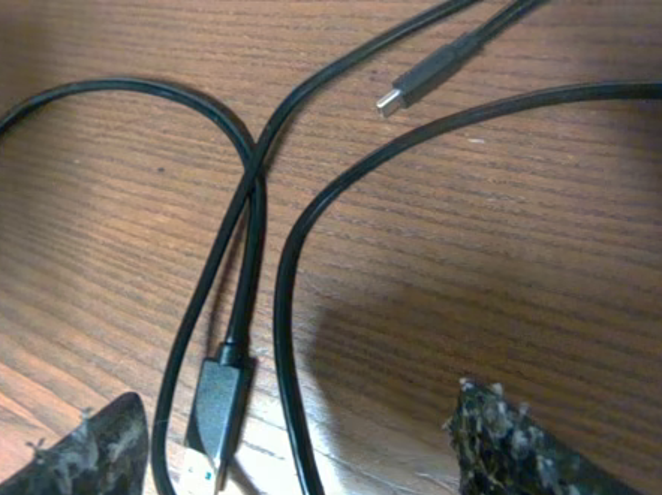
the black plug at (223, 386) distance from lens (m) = 0.14
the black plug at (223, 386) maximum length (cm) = 5
